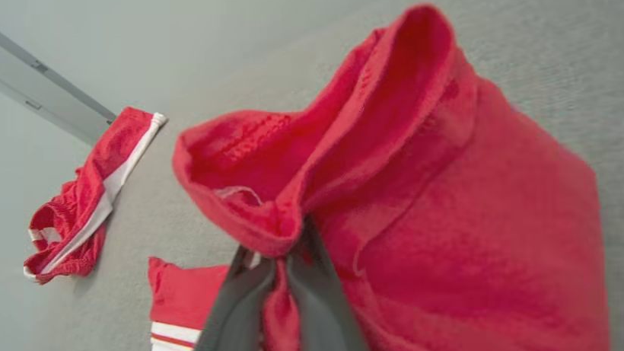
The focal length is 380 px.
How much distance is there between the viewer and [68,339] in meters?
0.39

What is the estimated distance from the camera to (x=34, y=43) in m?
0.94

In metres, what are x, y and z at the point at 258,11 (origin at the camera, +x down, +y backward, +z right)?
(-0.328, -0.751, -0.107)

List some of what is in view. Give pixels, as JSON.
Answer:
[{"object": "red garment", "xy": [465, 222]}]

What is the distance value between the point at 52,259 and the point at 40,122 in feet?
2.76

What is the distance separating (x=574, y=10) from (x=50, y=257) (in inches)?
20.81

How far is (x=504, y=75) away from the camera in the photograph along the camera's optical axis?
24.2 centimetres

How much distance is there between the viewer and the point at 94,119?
1.17 meters

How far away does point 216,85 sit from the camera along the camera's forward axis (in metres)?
0.51

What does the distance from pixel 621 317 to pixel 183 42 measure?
893mm

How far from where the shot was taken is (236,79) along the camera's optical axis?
0.48m

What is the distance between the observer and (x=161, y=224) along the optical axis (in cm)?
37.9

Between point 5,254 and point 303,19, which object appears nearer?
point 303,19

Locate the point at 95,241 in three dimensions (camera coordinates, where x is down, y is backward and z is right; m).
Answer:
(0.083, -0.438, -0.270)

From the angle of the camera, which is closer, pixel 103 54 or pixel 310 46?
pixel 310 46

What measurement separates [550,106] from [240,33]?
0.70 m

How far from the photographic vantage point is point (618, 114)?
0.637 feet

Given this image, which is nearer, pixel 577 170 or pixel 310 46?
pixel 577 170
